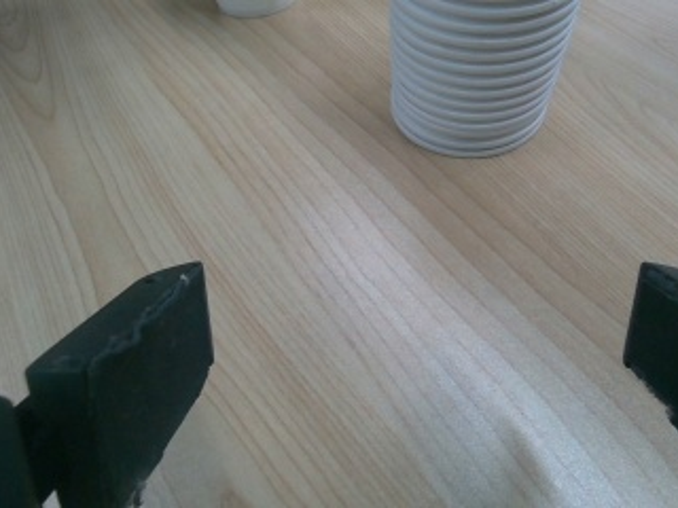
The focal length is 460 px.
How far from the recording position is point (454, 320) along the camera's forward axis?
15.8 centimetres

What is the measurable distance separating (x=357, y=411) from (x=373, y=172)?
0.102 metres

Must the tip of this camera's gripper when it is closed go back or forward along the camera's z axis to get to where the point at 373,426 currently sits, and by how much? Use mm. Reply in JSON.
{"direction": "forward", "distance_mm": 31}

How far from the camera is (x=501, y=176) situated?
0.626 feet

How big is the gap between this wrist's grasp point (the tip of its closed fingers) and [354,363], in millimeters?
54

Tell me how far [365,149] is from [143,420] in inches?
6.37

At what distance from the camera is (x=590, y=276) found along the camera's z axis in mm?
160

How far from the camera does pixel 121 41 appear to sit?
0.932 ft

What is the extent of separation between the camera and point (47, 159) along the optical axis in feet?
0.756

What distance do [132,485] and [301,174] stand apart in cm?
15.3

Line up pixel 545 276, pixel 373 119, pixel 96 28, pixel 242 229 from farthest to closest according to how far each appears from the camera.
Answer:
pixel 96 28 → pixel 373 119 → pixel 242 229 → pixel 545 276

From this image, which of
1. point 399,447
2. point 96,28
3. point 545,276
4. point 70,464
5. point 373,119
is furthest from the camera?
point 96,28

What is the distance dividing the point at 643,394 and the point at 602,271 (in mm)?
45

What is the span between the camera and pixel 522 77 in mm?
166

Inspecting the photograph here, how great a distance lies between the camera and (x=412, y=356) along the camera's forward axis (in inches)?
6.00

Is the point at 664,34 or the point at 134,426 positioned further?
the point at 664,34

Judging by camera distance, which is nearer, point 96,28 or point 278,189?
point 278,189

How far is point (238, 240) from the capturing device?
189 millimetres

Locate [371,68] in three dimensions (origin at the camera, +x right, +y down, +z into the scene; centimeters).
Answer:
(1.8, -9.8, 24.2)

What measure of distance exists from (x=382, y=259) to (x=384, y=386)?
49mm

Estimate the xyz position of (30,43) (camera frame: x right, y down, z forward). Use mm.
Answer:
(-186, -128, 294)

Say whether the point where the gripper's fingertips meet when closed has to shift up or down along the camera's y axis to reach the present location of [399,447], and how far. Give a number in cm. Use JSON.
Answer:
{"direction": "down", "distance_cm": 5.2}

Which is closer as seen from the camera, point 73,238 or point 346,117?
point 73,238

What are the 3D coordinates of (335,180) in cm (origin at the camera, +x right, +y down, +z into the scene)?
(-0.1, -3.2, 20.0)

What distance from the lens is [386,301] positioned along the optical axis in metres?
0.165

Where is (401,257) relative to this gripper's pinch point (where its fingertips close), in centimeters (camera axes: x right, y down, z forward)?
(0.6, -0.5, 6.3)

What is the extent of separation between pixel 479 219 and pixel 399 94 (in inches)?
2.61
